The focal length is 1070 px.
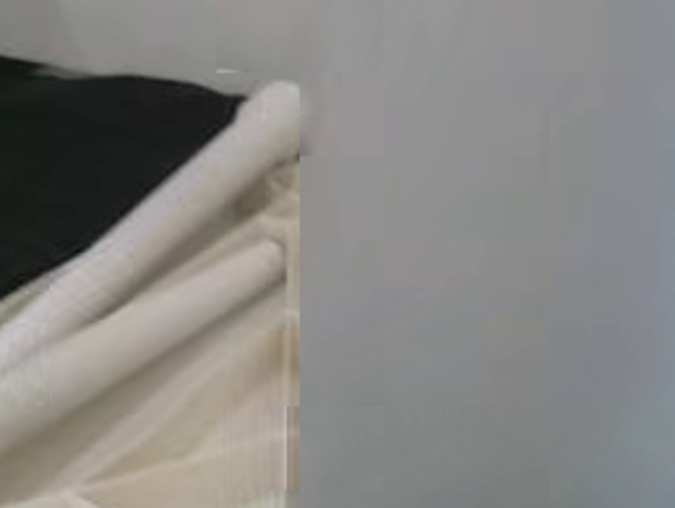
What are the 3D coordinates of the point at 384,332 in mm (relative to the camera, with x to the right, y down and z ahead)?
(3, 6, 72)

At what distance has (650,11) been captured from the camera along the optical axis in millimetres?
62

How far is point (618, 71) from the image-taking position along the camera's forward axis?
63 mm

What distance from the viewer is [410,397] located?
0.234ft

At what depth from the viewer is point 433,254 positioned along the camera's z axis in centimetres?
6.9

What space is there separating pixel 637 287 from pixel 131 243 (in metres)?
0.50

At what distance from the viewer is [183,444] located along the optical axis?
1.495 ft

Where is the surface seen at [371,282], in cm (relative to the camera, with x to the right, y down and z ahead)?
(0.2, 0.2, 7.2)

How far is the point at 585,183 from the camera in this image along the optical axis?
0.213ft

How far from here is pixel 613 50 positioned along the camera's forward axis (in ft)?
0.20

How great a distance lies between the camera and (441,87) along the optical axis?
0.07 meters

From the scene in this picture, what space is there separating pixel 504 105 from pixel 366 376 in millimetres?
21

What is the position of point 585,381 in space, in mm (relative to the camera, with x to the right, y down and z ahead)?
(16, 8, 69)

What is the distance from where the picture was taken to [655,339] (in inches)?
2.72
